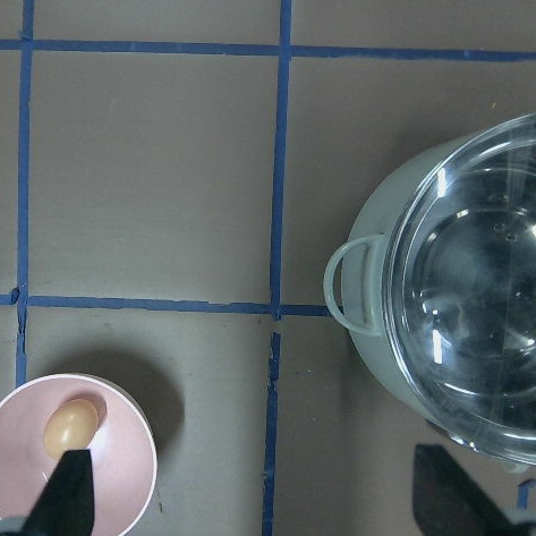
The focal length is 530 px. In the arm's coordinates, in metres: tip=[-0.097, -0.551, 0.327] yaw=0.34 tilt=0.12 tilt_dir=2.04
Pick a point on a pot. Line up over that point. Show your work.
Pot: at (452, 258)
Going straight down, the gripper lands at: (230, 335)
Offset right in the image ≈ 0.189 m
Offset up in the image ≈ 0.067 m
Image right, in the arm's axes = (cos(yaw), sin(yaw)) = (cos(0.34), sin(0.34)) = (0.943, 0.333)
Image up, in the arm's axes = (-sin(yaw), cos(yaw)) = (-0.333, 0.943)
Move = offset right × image right + offset up × image up = 0.189 × (0.943, 0.333) + 0.067 × (-0.333, 0.943) = (0.156, 0.126) m
New position = tip + move = (-0.097, -0.551) + (0.156, 0.126) = (0.059, -0.425) m
Length of the move = √(0.156² + 0.126²) = 0.201 m
Lined up before moving (within 0.02 m)? 0.201 ≥ 0.02, so no
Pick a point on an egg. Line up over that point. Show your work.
Egg: at (70, 430)
Going straight down, the gripper lands at: (230, 335)
Offset right in the image ≈ -0.142 m
Offset up in the image ≈ -0.076 m
Image right, in the arm's axes = (cos(yaw), sin(yaw)) = (cos(0.34), sin(0.34)) = (0.943, 0.333)
Image up, in the arm's axes = (-sin(yaw), cos(yaw)) = (-0.333, 0.943)
Move = offset right × image right + offset up × image up = -0.142 × (0.943, 0.333) + (-0.076) × (-0.333, 0.943) = (-0.109, -0.119) m
New position = tip + move = (-0.097, -0.551) + (-0.109, -0.119) = (-0.206, -0.670) m
Length of the move = √((-0.109)² + (-0.119)²) = 0.161 m
Lined up before moving (within 0.02 m)? 0.161 ≥ 0.02, so no
